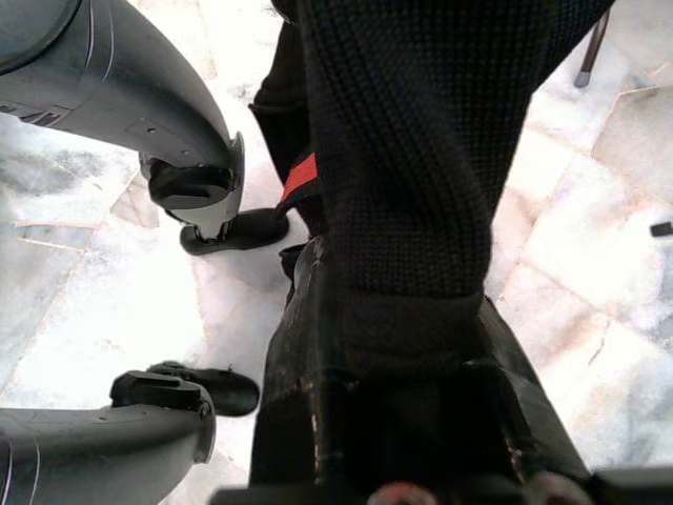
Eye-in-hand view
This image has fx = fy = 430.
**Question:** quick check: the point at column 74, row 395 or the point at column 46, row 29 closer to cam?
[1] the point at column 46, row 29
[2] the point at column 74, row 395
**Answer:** [1] the point at column 46, row 29

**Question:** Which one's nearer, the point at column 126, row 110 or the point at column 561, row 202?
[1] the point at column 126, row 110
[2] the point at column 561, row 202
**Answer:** [1] the point at column 126, row 110

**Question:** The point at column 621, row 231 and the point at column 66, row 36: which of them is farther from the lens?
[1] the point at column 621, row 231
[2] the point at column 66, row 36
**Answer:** [1] the point at column 621, row 231

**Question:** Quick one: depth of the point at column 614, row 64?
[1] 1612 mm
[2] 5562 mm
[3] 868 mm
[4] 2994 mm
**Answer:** [3] 868 mm

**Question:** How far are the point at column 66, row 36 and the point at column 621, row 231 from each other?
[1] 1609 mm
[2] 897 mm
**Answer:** [2] 897 mm

